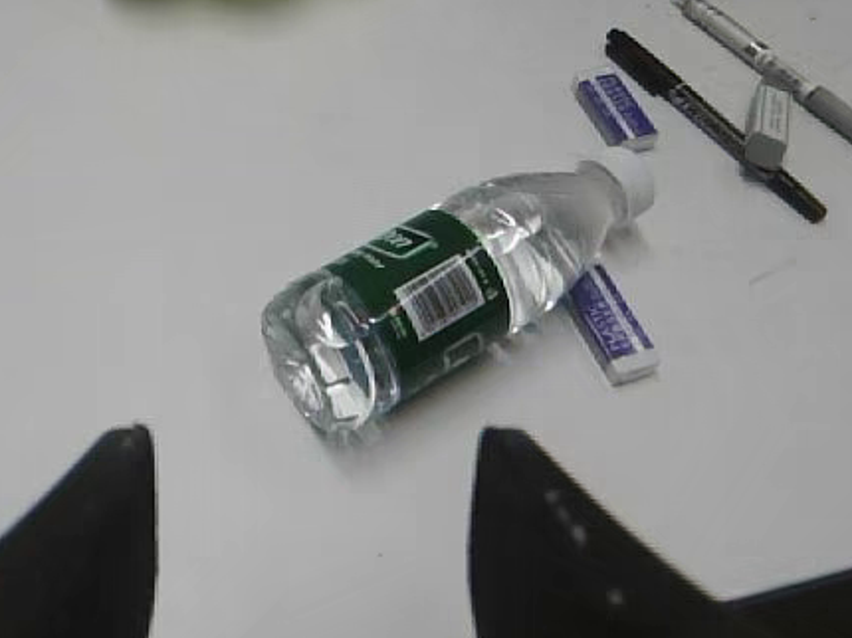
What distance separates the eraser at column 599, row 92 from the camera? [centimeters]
Approximately 47.6 cm.
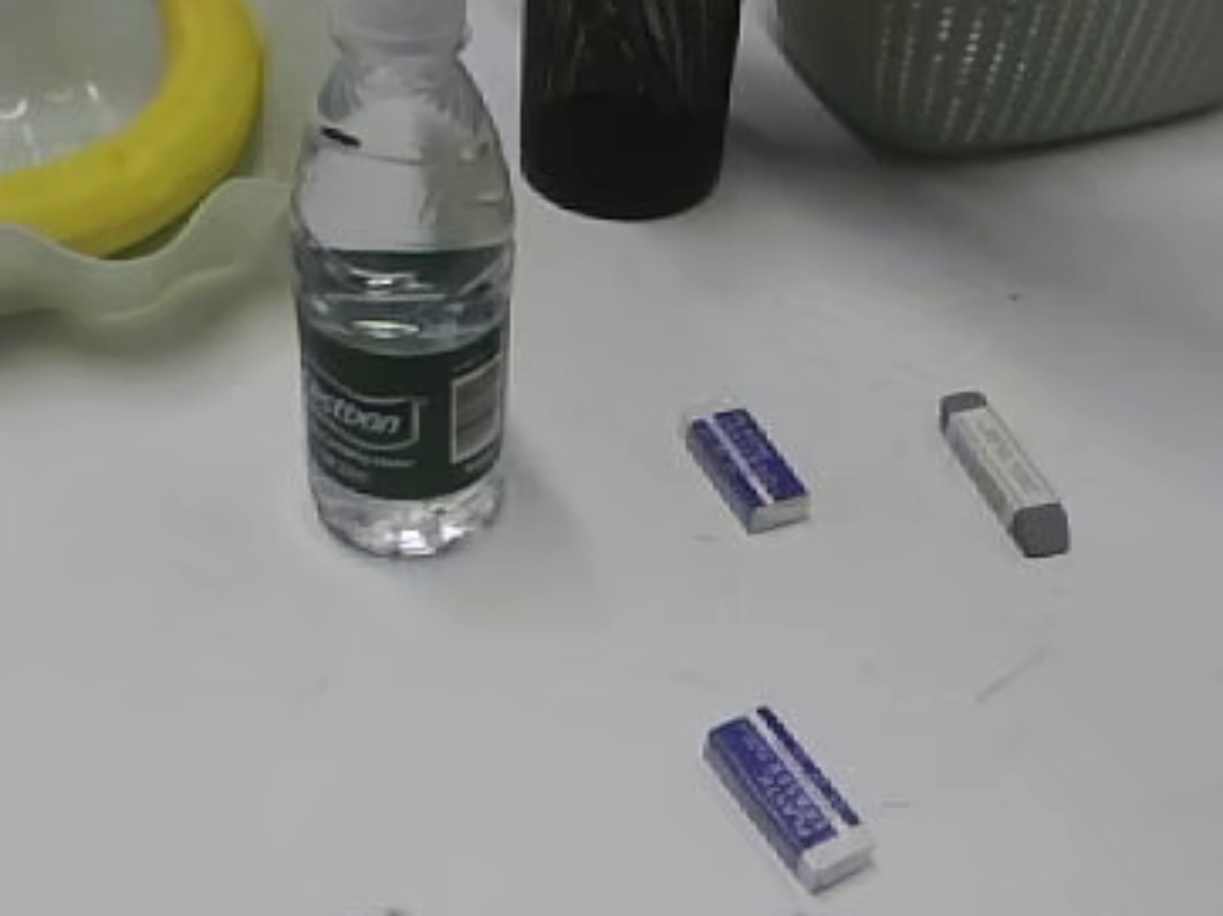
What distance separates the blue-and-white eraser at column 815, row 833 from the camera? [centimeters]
Approximately 41.7 cm.
